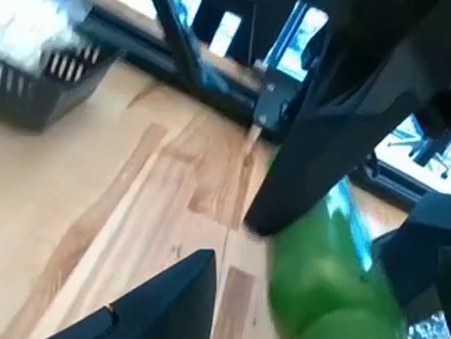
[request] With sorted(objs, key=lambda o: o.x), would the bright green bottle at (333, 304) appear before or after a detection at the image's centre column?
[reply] after
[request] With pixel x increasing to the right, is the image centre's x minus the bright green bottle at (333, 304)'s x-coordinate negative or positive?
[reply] negative
